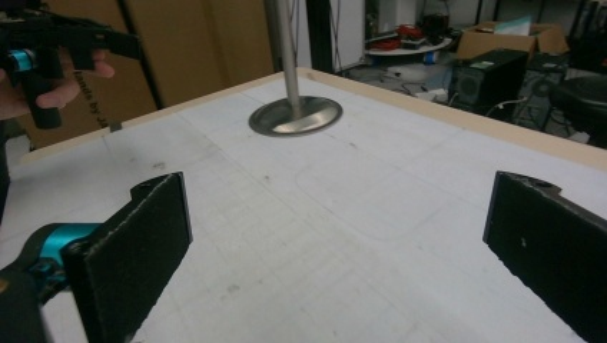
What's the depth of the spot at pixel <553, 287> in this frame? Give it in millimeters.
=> Looks like 70 mm.
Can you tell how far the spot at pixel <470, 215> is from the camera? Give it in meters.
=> Depth: 0.262 m.
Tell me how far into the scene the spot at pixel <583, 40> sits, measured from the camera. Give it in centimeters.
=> 225.7 cm.
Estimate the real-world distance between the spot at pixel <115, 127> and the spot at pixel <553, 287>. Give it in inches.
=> Looks like 25.7 in.
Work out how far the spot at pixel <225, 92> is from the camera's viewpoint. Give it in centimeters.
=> It's roughly 68.3 cm from the lens.
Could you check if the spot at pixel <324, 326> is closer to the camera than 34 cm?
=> Yes.
